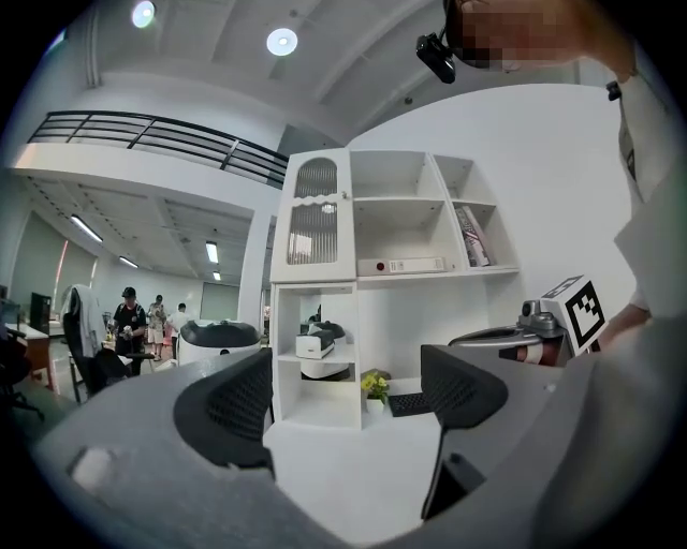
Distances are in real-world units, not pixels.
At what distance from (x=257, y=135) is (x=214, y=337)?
10.421 ft

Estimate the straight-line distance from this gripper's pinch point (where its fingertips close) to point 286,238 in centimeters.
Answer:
53.6

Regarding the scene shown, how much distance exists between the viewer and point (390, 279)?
1.694 feet

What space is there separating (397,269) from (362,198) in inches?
12.14

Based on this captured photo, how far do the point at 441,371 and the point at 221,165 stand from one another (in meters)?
2.755

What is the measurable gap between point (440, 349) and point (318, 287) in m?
0.492

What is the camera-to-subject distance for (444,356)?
63 millimetres

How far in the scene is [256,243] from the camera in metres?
1.733

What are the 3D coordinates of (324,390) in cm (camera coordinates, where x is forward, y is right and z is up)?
(62.4, -9.1, -53.4)

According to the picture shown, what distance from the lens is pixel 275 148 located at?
232.7 centimetres

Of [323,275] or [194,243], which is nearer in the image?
[323,275]

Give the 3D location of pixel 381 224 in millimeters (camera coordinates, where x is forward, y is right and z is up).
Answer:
(764, 178, 230)

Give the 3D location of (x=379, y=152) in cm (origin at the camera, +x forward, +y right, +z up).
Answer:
(67.6, 16.7, 58.0)

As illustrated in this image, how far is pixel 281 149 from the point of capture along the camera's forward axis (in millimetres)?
2846

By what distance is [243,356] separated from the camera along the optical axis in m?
0.066

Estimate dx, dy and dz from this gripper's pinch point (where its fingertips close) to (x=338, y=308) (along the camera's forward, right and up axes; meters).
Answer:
(1.579, -0.077, -0.338)

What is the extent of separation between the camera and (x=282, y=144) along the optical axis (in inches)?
110.69

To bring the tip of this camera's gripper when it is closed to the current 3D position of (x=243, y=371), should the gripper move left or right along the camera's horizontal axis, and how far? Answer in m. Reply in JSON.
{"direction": "left", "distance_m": 0.052}

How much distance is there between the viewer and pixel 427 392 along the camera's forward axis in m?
0.068

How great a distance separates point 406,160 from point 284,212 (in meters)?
0.655

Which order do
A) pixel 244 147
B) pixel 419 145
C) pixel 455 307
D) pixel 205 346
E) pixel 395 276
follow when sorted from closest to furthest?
pixel 395 276 → pixel 205 346 → pixel 455 307 → pixel 419 145 → pixel 244 147

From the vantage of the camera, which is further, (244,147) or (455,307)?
(244,147)

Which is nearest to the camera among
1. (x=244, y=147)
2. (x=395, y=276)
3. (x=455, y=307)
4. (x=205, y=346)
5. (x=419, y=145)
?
(x=395, y=276)

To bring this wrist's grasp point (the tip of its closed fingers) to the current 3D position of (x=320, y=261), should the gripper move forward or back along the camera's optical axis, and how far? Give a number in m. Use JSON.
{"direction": "forward", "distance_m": 0.430}

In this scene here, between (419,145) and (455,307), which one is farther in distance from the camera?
(419,145)

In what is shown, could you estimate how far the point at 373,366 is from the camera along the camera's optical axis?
4.099ft

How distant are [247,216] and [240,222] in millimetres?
556
